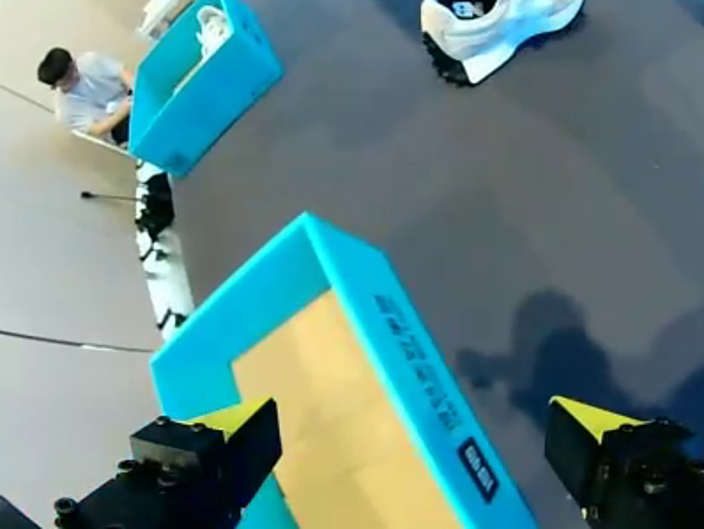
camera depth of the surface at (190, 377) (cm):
45.3
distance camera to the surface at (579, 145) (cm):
34.2
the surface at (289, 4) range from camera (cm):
70.2
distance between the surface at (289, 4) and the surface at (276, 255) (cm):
68.6
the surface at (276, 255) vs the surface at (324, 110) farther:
surface at (324, 110)
